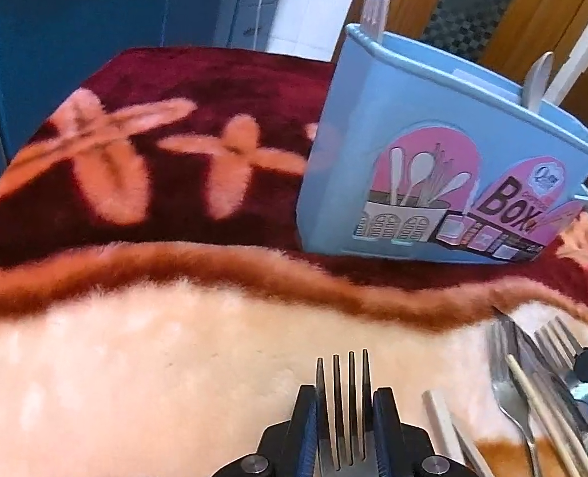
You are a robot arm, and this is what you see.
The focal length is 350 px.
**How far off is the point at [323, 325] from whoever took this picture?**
0.147 metres

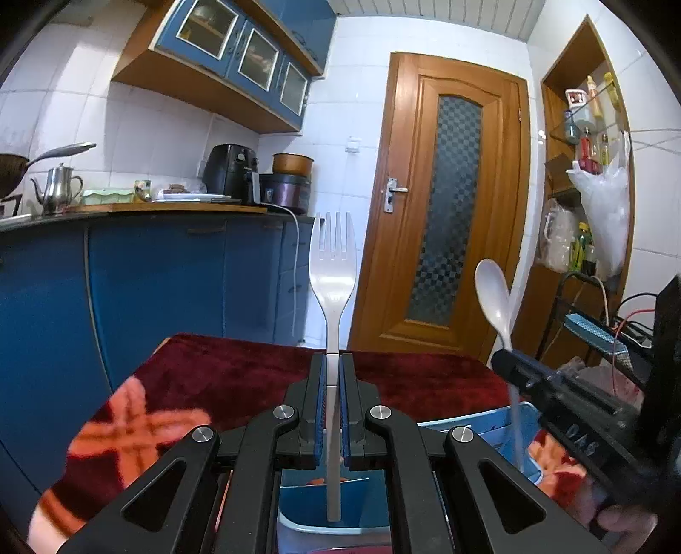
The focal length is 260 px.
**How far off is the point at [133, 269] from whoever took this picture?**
0.469 metres

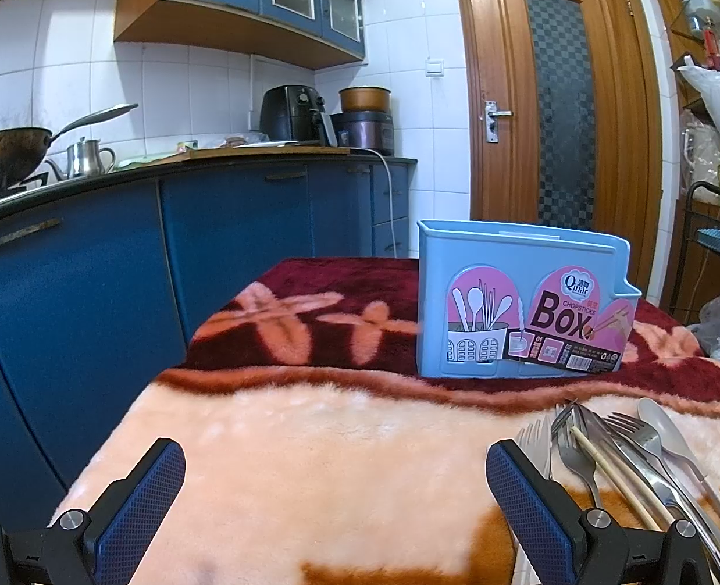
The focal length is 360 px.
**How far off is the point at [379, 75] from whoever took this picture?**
1.511 metres

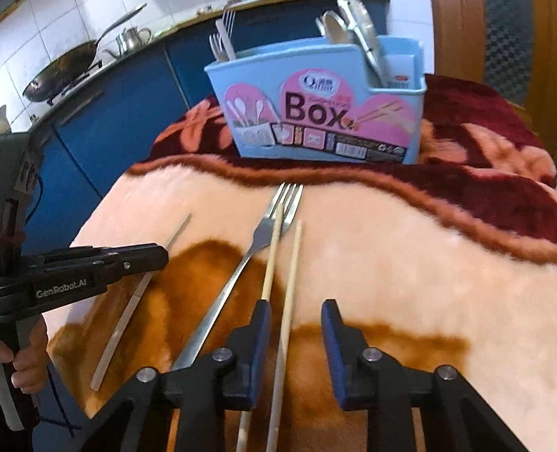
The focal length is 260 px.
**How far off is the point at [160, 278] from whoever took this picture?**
0.182 metres

